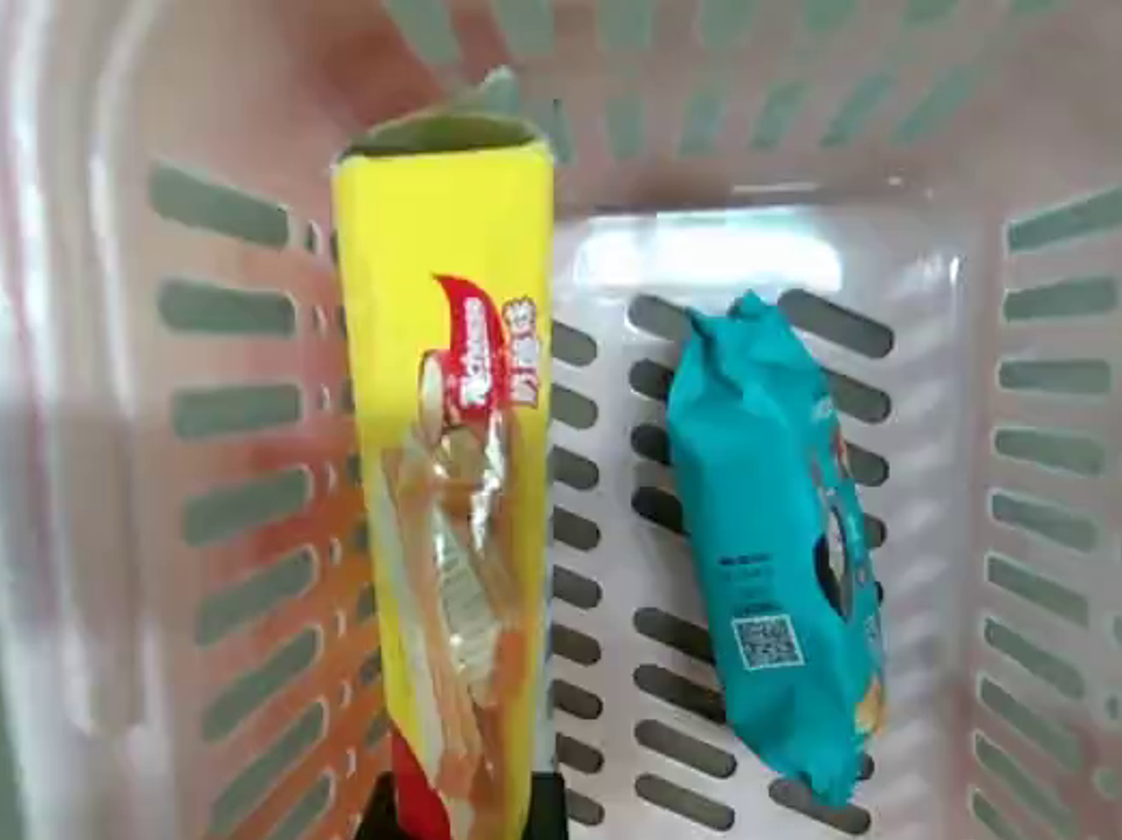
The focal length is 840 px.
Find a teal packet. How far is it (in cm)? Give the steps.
Pixel: (782, 569)
Edge pixels: (728, 311), (839, 805)
Apparent size = sqrt((839 - 728)^2 + (805 - 311)^2) = 506 px
Real size: about 12.5 cm
Depth = focal length * real size / apparent size = 840 * 12.5 / 506 = 20.8 cm
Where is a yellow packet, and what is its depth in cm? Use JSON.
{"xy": [451, 556], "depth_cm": 12.3}
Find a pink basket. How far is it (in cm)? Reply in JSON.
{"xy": [24, 535], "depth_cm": 10.4}
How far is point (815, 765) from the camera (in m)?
0.20
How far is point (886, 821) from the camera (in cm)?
25.6
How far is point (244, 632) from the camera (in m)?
0.15
